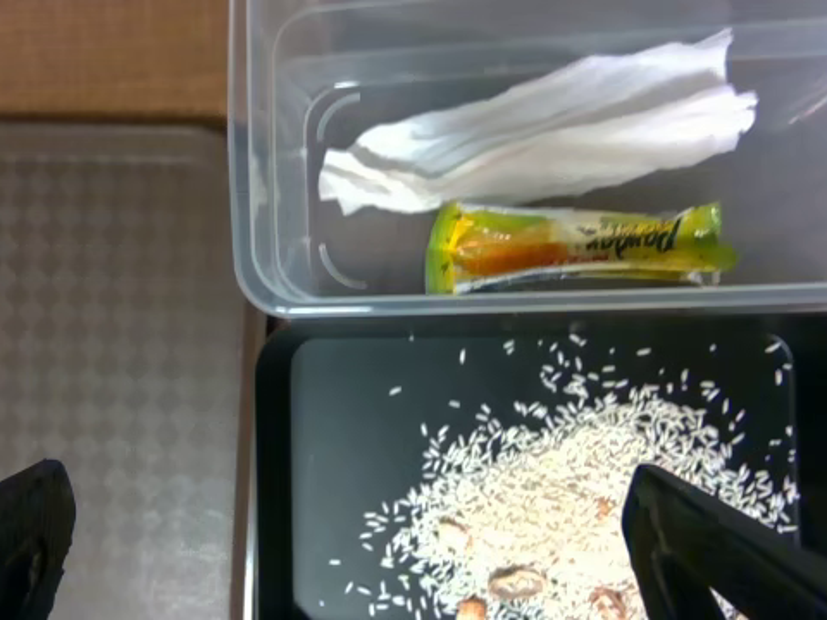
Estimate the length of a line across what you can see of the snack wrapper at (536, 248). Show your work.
True span ~ 14.3 cm
Edge pixels: (428, 248), (731, 248)
Apparent span = 731 - 428 = 303 px
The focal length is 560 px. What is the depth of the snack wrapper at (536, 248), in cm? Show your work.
Depth = focal length * true span / apparent span = 560 * 14.3 / 303 = 26.4 cm
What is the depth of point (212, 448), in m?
0.292
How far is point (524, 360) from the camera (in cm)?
28.1
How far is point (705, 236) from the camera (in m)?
0.260
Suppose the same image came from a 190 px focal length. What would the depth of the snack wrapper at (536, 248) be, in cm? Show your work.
Depth = focal length * true span / apparent span = 190 * 14.3 / 303 = 9.0 cm
